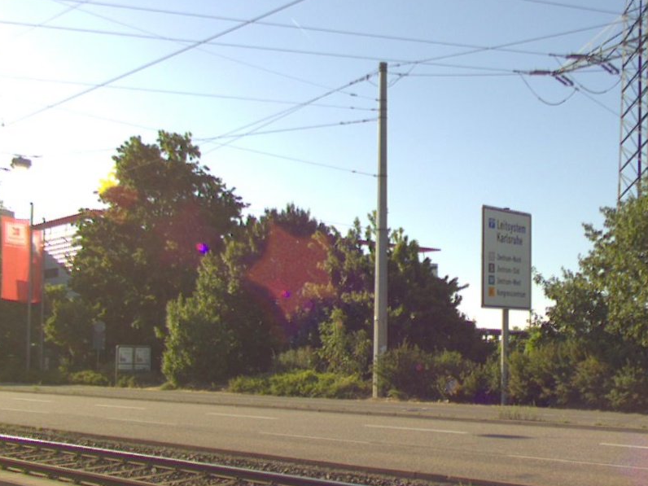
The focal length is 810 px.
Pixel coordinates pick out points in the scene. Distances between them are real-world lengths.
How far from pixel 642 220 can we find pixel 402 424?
13355mm

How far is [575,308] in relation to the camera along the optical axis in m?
32.2

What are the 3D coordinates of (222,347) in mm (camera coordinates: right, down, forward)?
(-4365, 4409, 35391)

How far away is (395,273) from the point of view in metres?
34.2

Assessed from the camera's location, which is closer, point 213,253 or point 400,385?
point 400,385

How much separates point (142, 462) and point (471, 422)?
10962 mm

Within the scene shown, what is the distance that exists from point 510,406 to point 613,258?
9.32m

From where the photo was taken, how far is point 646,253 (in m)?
27.1

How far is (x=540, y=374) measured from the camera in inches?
908

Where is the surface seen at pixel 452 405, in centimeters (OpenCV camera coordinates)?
(387, 477, 2398)

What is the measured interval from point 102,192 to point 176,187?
13.5ft

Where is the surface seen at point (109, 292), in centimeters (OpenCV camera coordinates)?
(-1247, 290, 4816)

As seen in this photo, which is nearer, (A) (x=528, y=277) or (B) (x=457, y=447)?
(B) (x=457, y=447)

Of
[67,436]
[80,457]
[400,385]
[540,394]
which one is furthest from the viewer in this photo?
[400,385]

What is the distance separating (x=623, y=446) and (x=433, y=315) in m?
19.1

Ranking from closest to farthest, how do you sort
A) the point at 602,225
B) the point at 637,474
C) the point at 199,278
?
the point at 637,474
the point at 602,225
the point at 199,278

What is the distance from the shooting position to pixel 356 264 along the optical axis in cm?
3435

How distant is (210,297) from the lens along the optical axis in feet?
125

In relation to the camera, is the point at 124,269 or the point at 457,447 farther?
the point at 124,269

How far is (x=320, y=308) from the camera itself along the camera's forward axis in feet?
117

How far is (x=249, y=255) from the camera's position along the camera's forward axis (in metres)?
38.8

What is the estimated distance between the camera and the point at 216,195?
162 feet

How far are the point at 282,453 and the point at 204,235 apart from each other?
109 ft
